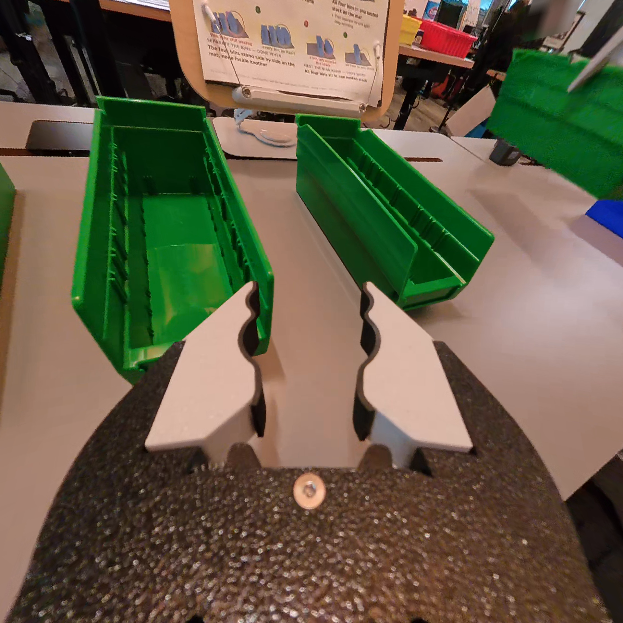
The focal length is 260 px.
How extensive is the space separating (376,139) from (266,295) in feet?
1.039

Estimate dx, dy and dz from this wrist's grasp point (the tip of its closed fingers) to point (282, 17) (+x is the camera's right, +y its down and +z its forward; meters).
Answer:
(-0.039, -0.378, 0.196)

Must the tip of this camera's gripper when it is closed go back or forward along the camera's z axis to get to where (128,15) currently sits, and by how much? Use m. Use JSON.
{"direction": "forward", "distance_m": 0.967}

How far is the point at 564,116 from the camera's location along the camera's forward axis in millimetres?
352

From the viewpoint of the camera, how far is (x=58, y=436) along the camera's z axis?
17.8 cm

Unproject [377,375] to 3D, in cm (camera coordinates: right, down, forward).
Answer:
(2.0, 2.0, 8.0)

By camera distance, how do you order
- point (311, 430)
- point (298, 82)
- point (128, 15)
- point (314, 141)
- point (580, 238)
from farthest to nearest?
1. point (128, 15)
2. point (580, 238)
3. point (298, 82)
4. point (314, 141)
5. point (311, 430)

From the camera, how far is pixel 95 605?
0.038m

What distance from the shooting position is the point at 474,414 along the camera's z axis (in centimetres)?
6.9

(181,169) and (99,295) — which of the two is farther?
(181,169)

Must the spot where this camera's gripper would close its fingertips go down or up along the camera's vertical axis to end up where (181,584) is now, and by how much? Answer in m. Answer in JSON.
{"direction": "down", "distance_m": 0.056}

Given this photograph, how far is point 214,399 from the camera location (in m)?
0.072

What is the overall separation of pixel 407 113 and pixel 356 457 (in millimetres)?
2649

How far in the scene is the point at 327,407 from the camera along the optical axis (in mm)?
226

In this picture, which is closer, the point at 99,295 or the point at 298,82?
the point at 99,295

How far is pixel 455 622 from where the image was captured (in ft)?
0.120

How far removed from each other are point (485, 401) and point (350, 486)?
1.83 inches

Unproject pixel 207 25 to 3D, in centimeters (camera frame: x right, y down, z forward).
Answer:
(-12.9, -35.2, 32.2)

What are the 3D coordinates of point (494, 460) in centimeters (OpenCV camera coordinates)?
(4.1, 3.3, 5.9)

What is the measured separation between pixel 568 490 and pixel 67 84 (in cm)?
333.4

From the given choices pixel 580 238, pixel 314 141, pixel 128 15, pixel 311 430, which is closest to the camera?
pixel 311 430

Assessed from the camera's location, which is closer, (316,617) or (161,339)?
(316,617)

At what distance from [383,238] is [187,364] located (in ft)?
0.726

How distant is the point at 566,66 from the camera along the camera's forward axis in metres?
0.346

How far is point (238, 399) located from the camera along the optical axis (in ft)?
0.235

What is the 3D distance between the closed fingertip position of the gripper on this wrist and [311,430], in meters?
0.127

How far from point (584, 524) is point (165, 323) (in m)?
0.460
